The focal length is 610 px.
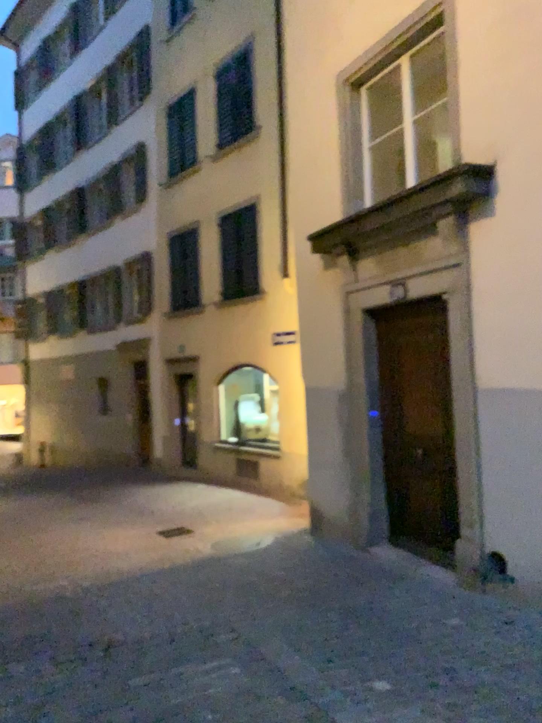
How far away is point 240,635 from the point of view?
153 inches

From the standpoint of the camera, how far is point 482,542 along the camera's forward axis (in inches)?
177

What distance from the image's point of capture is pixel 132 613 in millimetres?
4434

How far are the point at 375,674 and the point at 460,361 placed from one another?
2.39 meters

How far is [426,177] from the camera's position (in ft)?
16.1

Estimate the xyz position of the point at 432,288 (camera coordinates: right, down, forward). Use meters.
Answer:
(1.33, -0.54, 4.96)

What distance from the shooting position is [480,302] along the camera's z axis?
4.45m

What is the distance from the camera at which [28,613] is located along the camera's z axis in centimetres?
456

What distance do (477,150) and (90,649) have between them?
4351 millimetres

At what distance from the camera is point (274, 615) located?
13.8 feet

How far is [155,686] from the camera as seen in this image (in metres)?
3.26

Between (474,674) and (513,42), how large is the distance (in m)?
3.96

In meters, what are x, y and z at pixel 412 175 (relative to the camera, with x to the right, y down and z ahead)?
(1.17, -1.46, 4.97)

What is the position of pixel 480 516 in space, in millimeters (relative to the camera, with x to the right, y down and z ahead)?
(1574, 1223, 4539)

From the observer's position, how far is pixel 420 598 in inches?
170

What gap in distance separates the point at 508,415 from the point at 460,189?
1646 mm
